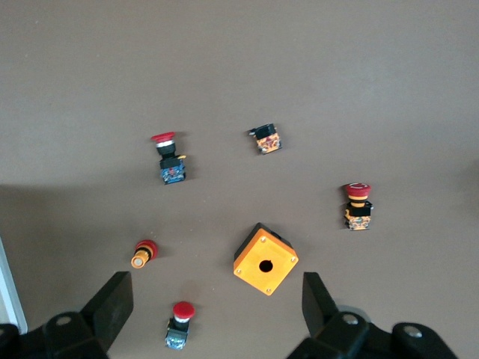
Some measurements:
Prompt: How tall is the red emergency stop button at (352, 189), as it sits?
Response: 3 centimetres

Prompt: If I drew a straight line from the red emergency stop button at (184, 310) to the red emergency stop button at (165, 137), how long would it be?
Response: 30 centimetres

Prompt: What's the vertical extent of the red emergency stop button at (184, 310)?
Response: 3 centimetres

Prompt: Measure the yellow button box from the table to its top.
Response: 6 centimetres

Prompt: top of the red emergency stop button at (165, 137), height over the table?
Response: 3 centimetres

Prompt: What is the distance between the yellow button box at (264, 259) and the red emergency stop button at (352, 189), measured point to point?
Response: 18 centimetres

